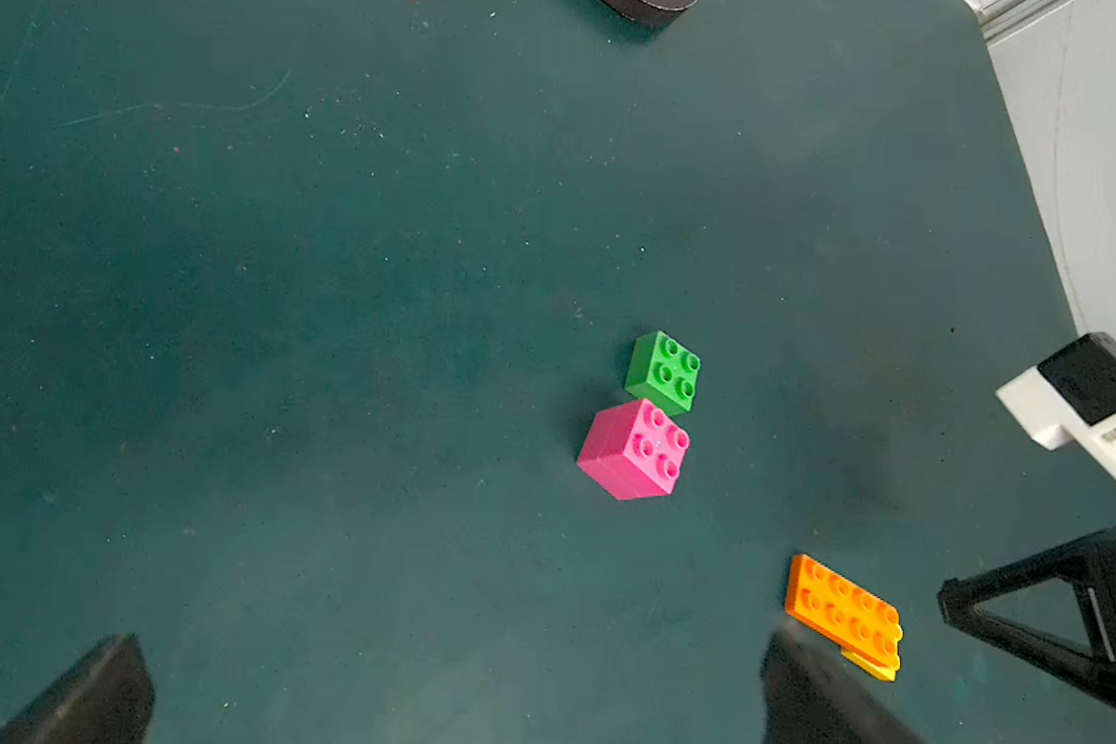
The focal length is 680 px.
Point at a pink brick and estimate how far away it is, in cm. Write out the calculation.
Pixel: (635, 442)
Opposite edges: (615, 498), (654, 405)
Size in pixels = sqrt((654 - 615)^2 + (498 - 405)^2) = 101 px
Real size: about 4.9 cm
Distance = focal length * real size / size in pixels = 680 * 4.9 / 101 = 33.0 cm
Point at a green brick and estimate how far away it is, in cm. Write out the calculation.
Pixel: (662, 379)
Opposite edges: (632, 354), (696, 390)
Size in pixels = sqrt((696 - 632)^2 + (390 - 354)^2) = 73 px
Real size: about 3.9 cm
Distance = focal length * real size / size in pixels = 680 * 3.9 / 73 = 36.3 cm
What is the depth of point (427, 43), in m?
0.379
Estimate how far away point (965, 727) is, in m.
0.408
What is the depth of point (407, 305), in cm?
32.3
